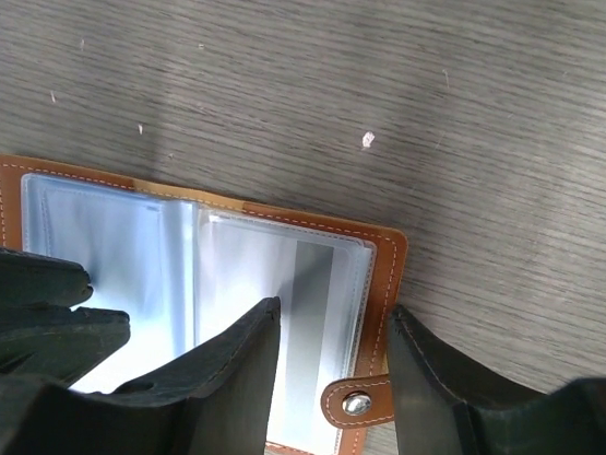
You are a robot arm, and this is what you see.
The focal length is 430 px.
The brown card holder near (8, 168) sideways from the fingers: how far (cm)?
Left: 12.3 cm

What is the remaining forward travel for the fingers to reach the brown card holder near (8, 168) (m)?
0.048 m

